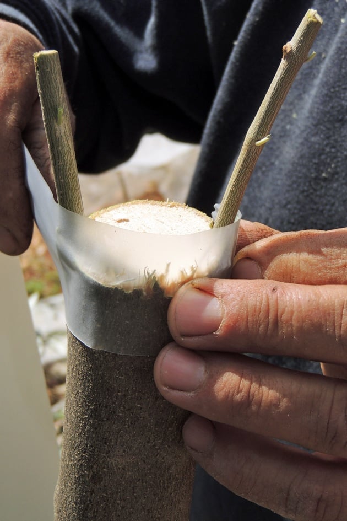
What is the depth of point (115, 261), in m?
0.30
